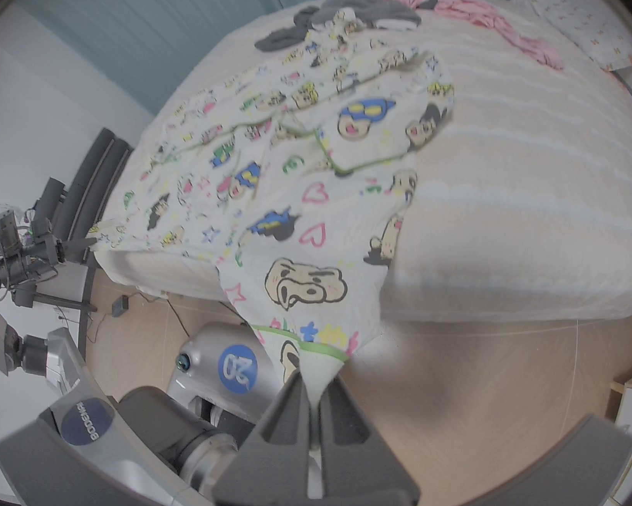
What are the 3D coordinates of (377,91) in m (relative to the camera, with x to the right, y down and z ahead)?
(0.069, -0.179, 0.182)

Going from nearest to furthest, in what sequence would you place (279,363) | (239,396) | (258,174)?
1. (279,363)
2. (258,174)
3. (239,396)

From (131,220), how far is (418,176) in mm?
490

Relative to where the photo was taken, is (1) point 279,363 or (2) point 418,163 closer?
(1) point 279,363

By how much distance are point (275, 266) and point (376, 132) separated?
0.485 ft

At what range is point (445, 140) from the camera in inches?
6.36

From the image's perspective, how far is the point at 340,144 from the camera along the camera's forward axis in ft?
0.546

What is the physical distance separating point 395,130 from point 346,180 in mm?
73

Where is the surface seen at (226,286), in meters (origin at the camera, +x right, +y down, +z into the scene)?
(-0.067, 0.025, 0.138)

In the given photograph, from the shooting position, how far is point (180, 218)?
24.7cm

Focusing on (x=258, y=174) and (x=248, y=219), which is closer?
(x=248, y=219)

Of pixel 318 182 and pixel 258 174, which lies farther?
pixel 258 174

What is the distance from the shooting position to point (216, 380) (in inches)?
12.94

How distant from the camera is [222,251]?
18.2 cm

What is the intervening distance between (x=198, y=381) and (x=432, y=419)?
590 millimetres

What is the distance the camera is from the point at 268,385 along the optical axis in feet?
1.001

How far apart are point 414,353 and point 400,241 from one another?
44.5 cm

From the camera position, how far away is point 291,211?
6.31 inches

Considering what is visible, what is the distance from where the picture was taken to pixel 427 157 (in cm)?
16.3

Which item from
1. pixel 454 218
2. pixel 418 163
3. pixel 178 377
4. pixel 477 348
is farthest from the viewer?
pixel 477 348

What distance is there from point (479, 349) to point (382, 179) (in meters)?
0.549

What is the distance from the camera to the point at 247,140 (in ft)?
0.788

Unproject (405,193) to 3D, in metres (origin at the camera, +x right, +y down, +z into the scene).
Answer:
(0.071, -0.048, 0.150)
